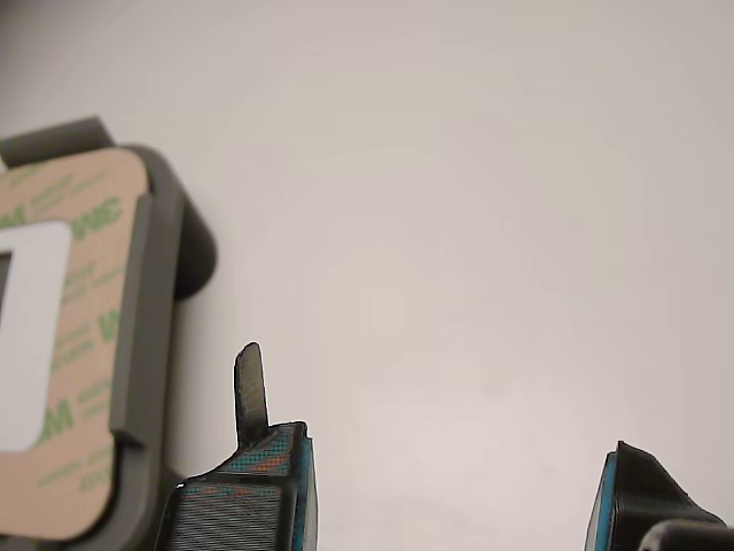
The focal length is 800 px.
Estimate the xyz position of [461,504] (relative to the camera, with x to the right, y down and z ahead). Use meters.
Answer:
(0.030, 0.077, 0.281)

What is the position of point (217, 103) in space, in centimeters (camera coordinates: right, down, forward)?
(-8.4, -9.8, 38.9)

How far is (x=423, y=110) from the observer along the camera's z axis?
365mm

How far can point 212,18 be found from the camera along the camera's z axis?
16.55 inches

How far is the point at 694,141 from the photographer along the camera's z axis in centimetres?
33.3

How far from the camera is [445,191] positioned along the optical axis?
34.3 centimetres

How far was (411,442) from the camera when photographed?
29.6 cm

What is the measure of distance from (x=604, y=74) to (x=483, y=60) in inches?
2.41

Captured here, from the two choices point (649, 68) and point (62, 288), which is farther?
point (649, 68)

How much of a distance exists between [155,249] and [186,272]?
6.1 cm

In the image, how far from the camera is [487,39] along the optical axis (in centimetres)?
37.9

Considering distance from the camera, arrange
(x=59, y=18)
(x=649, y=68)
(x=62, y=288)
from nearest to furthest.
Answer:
(x=62, y=288) < (x=649, y=68) < (x=59, y=18)

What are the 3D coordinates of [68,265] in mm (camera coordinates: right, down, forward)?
(-122, -11, 287)

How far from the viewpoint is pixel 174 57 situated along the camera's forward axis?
1.348ft

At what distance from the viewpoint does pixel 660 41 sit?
363mm

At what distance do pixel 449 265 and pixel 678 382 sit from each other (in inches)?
4.22

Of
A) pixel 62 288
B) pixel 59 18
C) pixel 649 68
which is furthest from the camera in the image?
pixel 59 18

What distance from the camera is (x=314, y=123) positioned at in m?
0.372

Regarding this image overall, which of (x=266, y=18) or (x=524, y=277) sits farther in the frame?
(x=266, y=18)

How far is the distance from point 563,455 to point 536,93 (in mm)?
173

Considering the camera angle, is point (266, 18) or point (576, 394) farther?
point (266, 18)

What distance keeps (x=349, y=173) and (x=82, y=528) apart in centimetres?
19.9
